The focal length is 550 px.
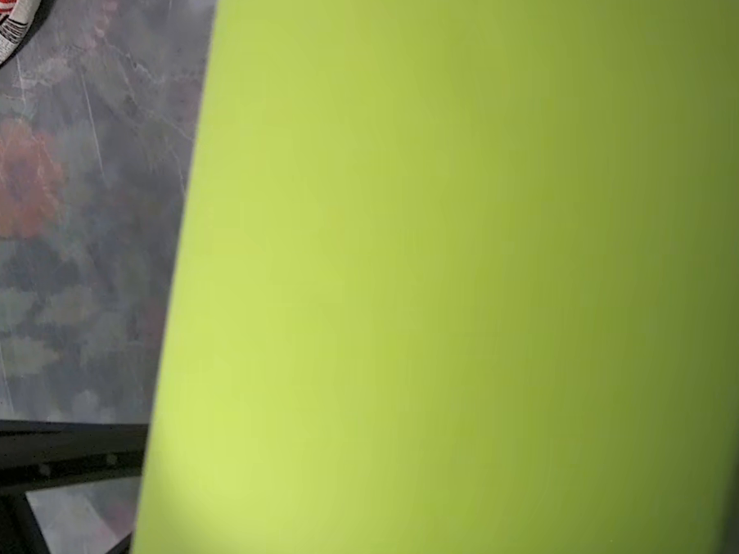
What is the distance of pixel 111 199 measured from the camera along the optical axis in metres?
0.196

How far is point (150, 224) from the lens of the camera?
6.96 inches

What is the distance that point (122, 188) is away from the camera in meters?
0.191

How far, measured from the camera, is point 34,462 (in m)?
0.107

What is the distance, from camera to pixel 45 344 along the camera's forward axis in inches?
8.61

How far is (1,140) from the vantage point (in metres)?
0.278

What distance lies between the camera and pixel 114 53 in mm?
206

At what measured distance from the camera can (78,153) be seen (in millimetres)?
217

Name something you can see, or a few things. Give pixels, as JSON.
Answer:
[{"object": "paper", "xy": [448, 286]}]
